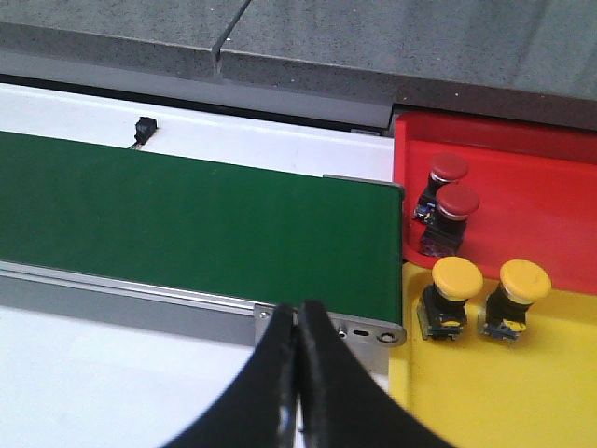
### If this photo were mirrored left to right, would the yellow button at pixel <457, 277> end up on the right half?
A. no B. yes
A. no

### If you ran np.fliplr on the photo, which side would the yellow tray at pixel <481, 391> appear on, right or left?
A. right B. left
B. left

